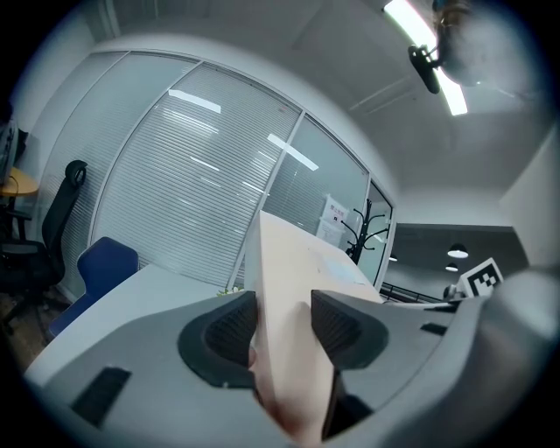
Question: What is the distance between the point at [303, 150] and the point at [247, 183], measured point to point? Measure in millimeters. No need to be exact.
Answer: 566

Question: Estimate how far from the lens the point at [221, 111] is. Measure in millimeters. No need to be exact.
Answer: 734

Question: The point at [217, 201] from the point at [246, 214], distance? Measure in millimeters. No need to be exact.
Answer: 202

